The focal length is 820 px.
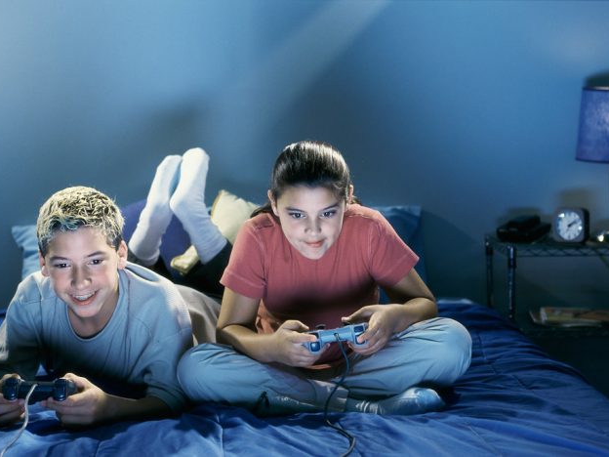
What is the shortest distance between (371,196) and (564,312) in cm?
80

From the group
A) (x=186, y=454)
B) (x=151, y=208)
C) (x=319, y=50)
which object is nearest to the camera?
(x=186, y=454)

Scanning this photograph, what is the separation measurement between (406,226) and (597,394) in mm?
1121

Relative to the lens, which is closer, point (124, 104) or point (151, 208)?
point (151, 208)

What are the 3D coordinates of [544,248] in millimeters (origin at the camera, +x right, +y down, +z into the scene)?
(799, 67, 2738)

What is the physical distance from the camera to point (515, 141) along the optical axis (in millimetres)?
3043

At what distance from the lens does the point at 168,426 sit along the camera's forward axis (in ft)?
5.35

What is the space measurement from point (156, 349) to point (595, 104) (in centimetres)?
173

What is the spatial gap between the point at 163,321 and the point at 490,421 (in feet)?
2.45

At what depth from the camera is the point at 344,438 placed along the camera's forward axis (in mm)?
1582

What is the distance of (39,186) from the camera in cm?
303

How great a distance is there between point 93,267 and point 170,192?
86 cm

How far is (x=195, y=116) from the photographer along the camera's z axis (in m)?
3.01

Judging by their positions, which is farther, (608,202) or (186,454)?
(608,202)

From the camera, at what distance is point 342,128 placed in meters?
3.02

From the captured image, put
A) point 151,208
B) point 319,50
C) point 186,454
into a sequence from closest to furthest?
point 186,454 → point 151,208 → point 319,50

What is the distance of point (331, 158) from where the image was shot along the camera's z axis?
192 centimetres

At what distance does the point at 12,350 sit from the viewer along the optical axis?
182 centimetres

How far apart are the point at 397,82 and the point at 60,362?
1649 millimetres

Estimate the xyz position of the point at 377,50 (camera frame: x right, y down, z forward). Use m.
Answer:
(0.26, -0.64, 2.98)

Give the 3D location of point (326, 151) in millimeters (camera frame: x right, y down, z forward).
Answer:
(52, -181, 1945)

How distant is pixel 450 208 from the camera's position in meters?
3.08

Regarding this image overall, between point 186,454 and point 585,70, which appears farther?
point 585,70
